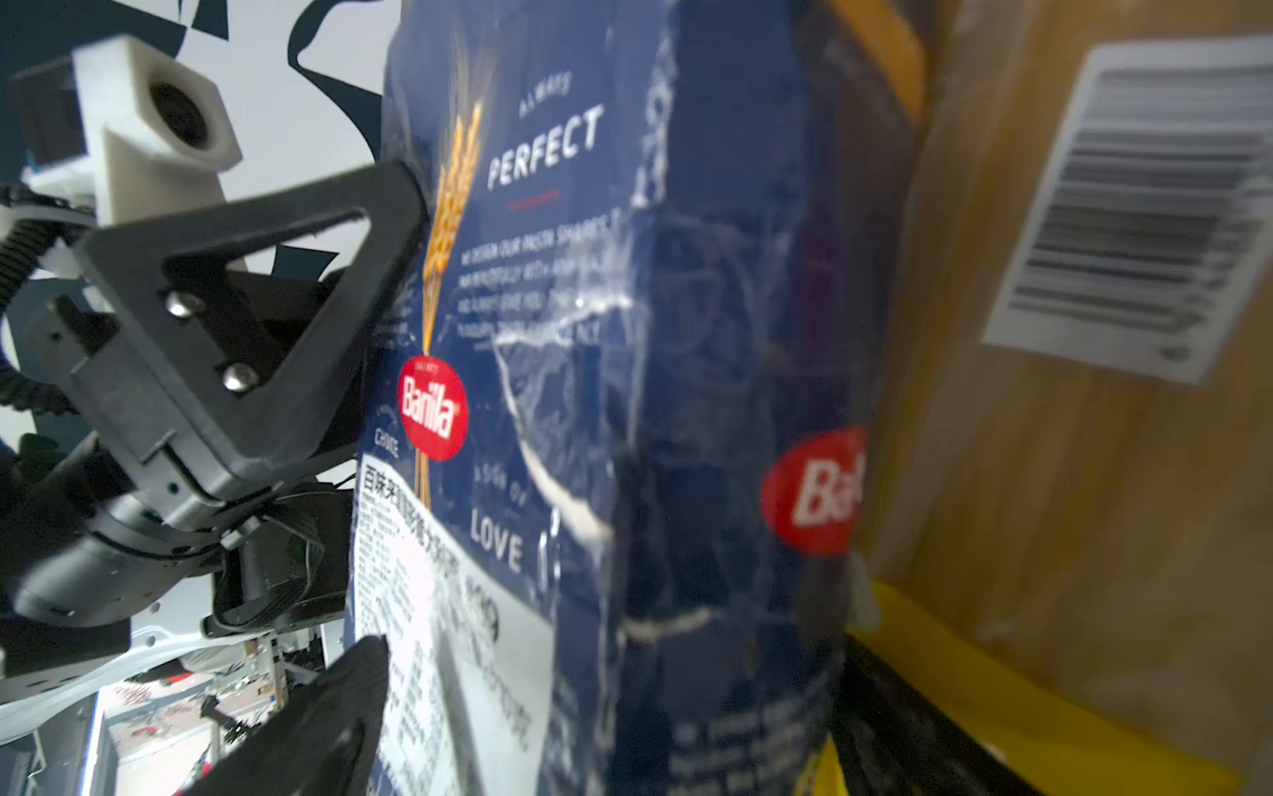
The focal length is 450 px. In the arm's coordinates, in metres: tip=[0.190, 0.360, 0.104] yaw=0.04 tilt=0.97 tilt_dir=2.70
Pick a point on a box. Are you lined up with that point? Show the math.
Box: pixel (585, 345)
Spot straight below the gripper: (603, 656)
Offset right in the picture ≈ 0.022 m (measured parallel to the ground, though from here the point appears left of the landing spot)
Offset up in the picture ≈ 0.059 m
Picture right, in the arm's axes = (cos(yaw), sin(yaw)) = (cos(0.04), sin(0.04)) = (0.999, 0.040)
Picture up, in the arm's axes = (-sin(yaw), cos(yaw)) = (-0.040, 0.999)
Move = offset right * picture right + offset up * picture up = 0.022 * (0.999, 0.040) + 0.059 * (-0.040, 0.999) = (0.020, 0.060) m
New position = tip + move = (0.190, 0.360) + (0.020, 0.060) = (0.210, 0.420) m
Length of the move = sqrt(0.020^2 + 0.060^2) = 0.063 m
Lined up (within 0.02 m)? 0.063 >= 0.02, so no
